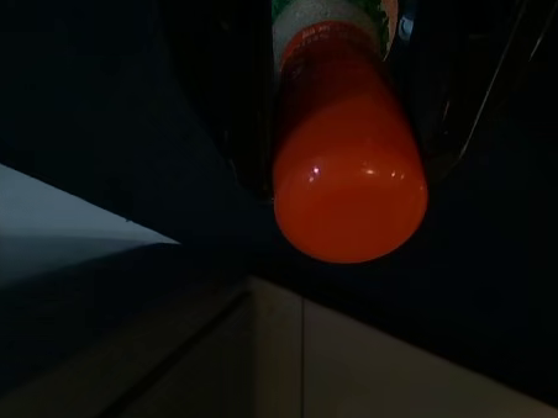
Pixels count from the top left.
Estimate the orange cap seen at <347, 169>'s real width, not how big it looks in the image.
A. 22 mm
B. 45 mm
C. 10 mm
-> A. 22 mm
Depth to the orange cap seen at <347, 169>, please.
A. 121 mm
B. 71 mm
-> B. 71 mm
